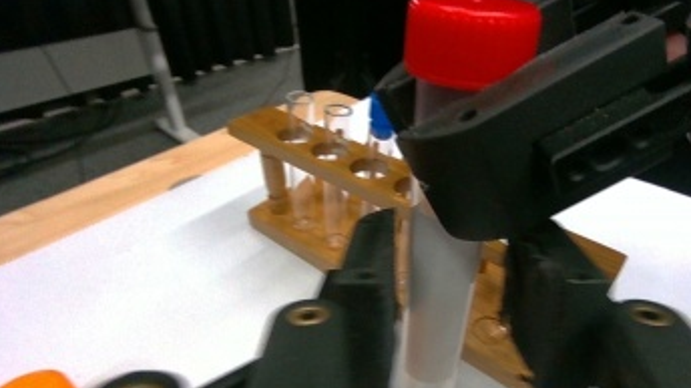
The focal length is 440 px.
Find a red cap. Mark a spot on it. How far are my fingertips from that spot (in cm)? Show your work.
Where the fingertips would meet: pixel (449, 261), depth ≈ 11.4 cm
Red cap: pixel (473, 31), depth ≈ 5.6 cm
Forward = object depth - fingertip depth = 5.6 - 11.4 = -5.8 cm
Right of the fingertips ≈ -0.2 cm
Down from the fingertips ≈ -3.3 cm
Straight-line distance = √(forward² + right² + down²) = √((-5.8)² + (-0.2)² + (-3.3)²) = 6.7 cm
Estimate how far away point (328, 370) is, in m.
0.067
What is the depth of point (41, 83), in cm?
130.9
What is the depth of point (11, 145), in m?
1.571
